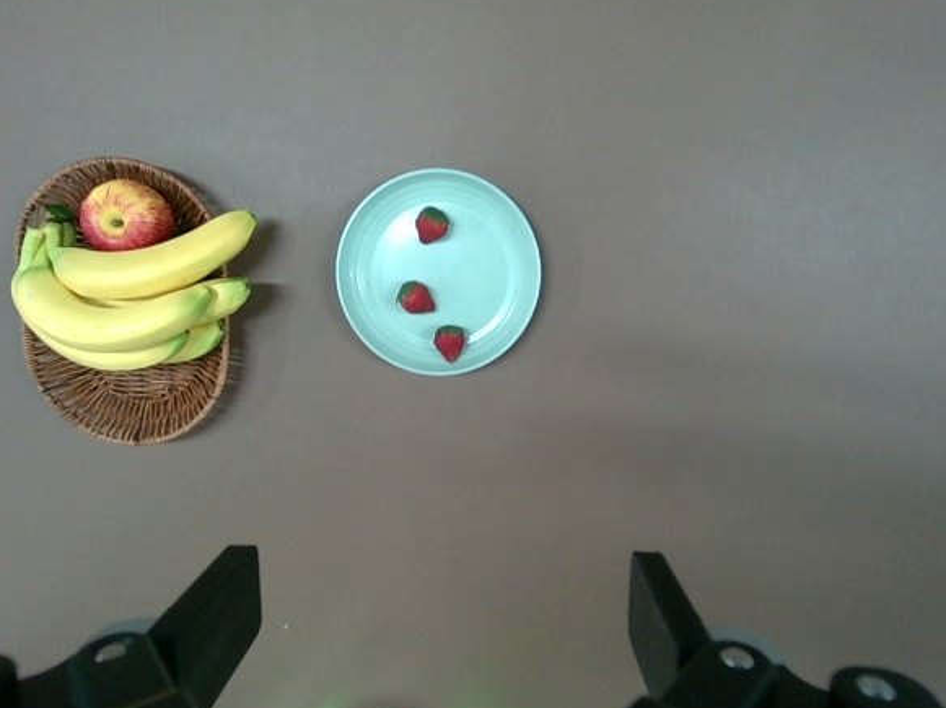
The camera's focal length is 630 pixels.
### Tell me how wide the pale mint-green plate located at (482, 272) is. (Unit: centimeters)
19.7 centimeters

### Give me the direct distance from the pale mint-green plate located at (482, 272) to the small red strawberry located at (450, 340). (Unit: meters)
0.076 meters

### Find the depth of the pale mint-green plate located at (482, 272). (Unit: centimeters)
62.8 centimeters

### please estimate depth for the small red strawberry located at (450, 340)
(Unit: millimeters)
617 millimeters

